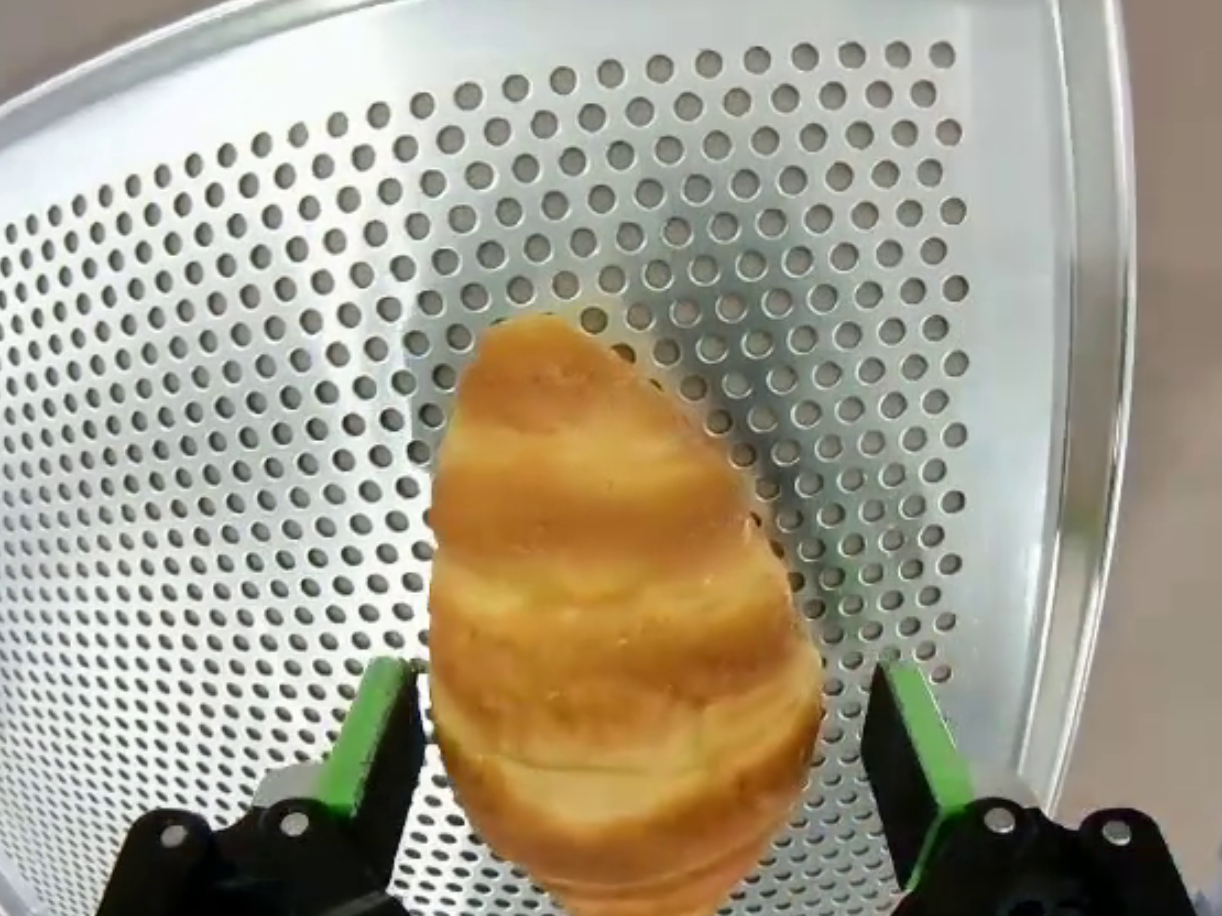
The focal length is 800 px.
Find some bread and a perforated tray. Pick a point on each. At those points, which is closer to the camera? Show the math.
Bread: pixel (599, 569), depth ≈ 11.4 cm
Perforated tray: pixel (155, 351), depth ≈ 14.4 cm
Compare the depths: 11.4 < 14.4
Closer to the camera: bread
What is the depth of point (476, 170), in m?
0.130
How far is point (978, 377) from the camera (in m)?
0.139
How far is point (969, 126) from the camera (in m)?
0.123
